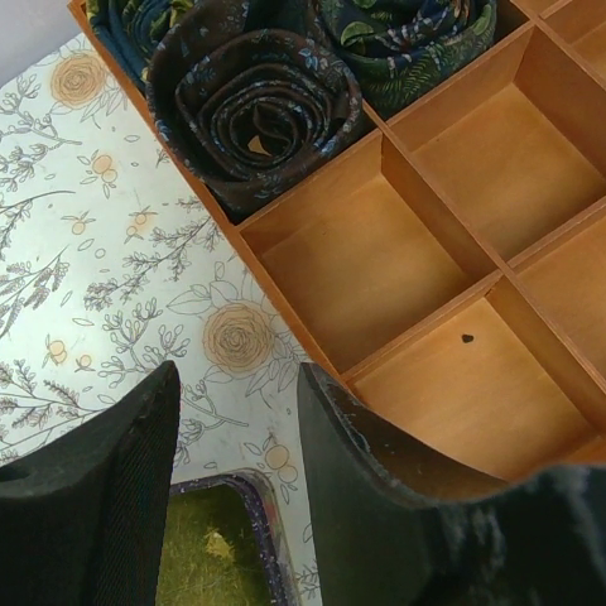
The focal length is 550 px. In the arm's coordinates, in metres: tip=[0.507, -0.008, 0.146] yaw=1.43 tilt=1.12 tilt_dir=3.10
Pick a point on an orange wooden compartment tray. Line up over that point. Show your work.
Orange wooden compartment tray: at (510, 265)
Going straight down, the gripper lands at: (299, 404)
Error right in the image ~ 0.096 m
Error up in the image ~ 0.054 m
Image right, in the arm's axes = (cos(yaw), sin(yaw)) = (cos(1.43), sin(1.43)) = (0.140, 0.990)
Image up, in the arm's axes = (-sin(yaw), cos(yaw)) = (-0.990, 0.140)
Move = error right * image right + error up * image up = 0.096 * (0.140, 0.990) + 0.054 * (-0.990, 0.140) = (-0.040, 0.103) m
Target = tip + move = (0.507, -0.008) + (-0.040, 0.103) = (0.467, 0.095) m
Length of the move = sqrt((-0.040)**2 + 0.103**2) = 0.110 m
Already lined up (within 0.02 m)? 0.110 >= 0.02, so no
